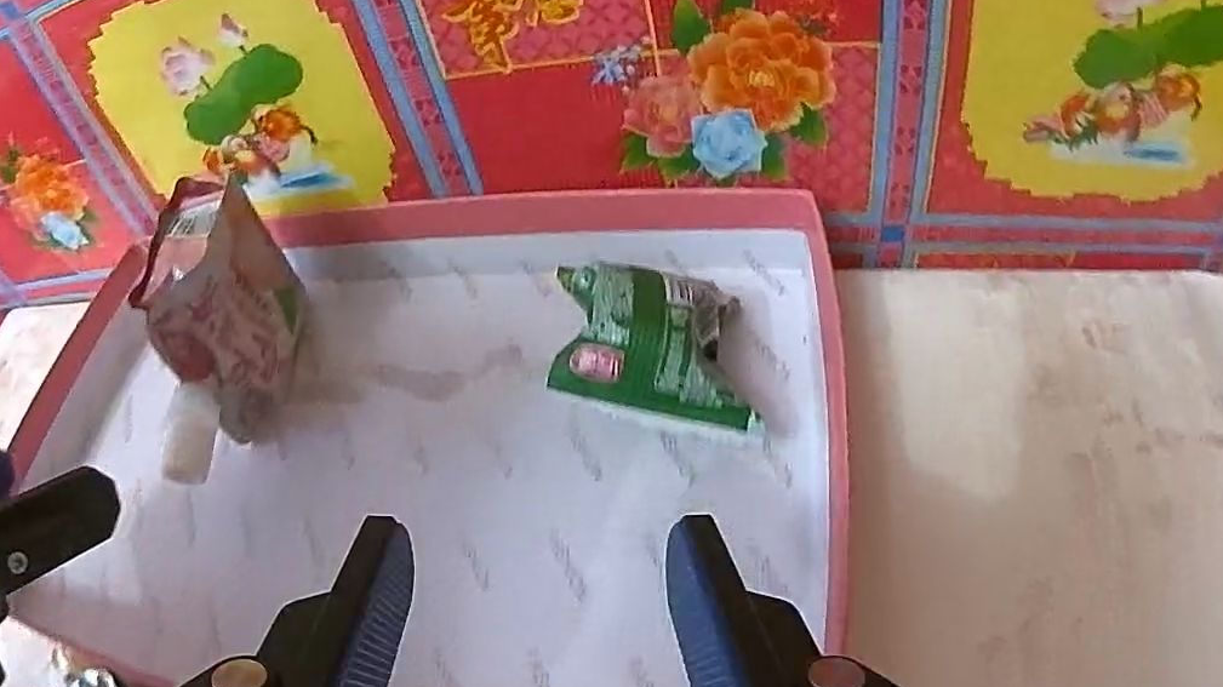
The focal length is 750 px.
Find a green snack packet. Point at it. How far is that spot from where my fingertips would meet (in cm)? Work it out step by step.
Where the fingertips would meet: at (550, 548), depth ≈ 12.9 cm
Green snack packet: at (646, 347), depth ≈ 18.5 cm
Ahead = object depth - fingertip depth = 18.5 - 12.9 = 5.6 cm
Right of the fingertips ≈ 2.4 cm
Down from the fingertips ≈ -3.6 cm
Straight-line distance = √(ahead² + right² + down²) = √(5.6² + 2.4² + (-3.6)²) = 7.1 cm
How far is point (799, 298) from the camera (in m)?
0.23
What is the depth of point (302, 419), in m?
0.24
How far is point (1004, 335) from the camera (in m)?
0.20
